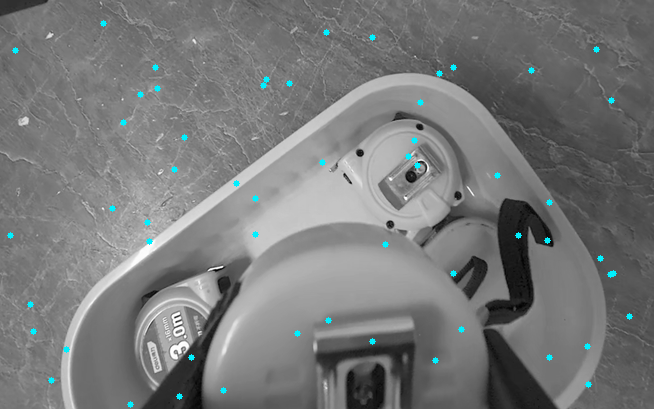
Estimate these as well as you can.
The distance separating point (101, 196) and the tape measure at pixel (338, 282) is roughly 25 cm.
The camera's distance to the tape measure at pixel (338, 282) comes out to 8 cm.
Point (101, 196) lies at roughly 28 cm from the camera.
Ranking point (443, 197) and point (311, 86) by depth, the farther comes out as point (311, 86).
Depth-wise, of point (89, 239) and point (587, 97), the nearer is point (587, 97).
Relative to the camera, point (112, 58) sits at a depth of 27 cm.
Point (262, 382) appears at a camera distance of 8 cm.
